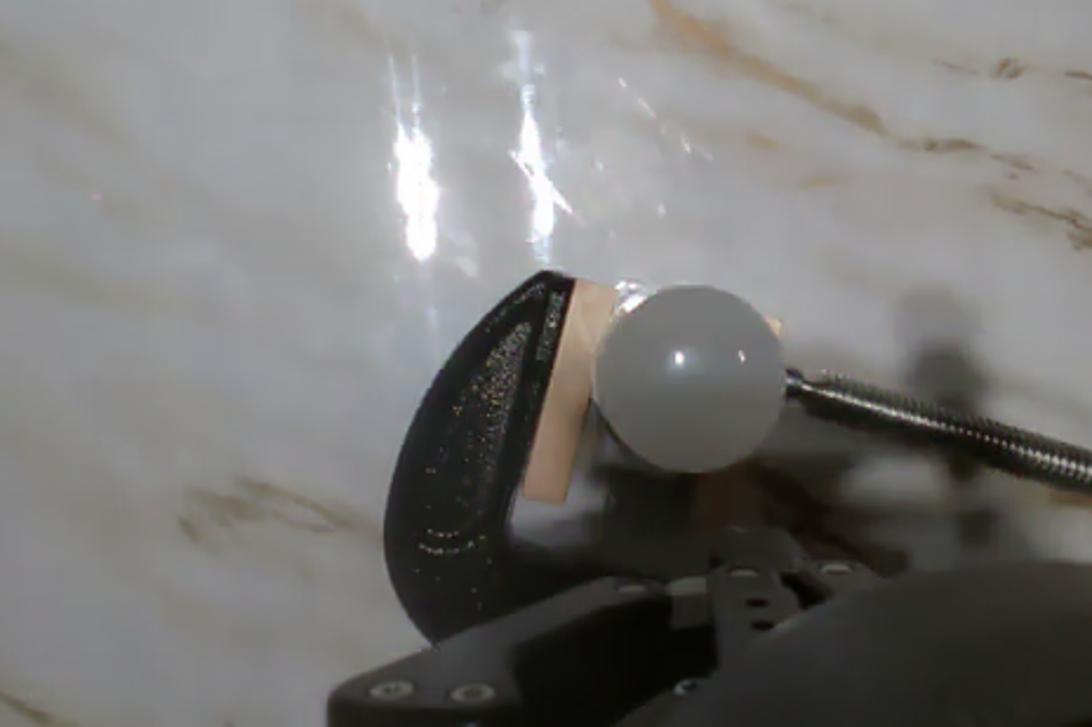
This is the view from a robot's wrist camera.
width of the bulb at x=690, y=349?
-> 2 inches
Work out how far the bulb at x=690, y=349 is from the camera's viewpoint.
(A) 10 inches
(B) 15 inches
(C) 23 inches
-> A
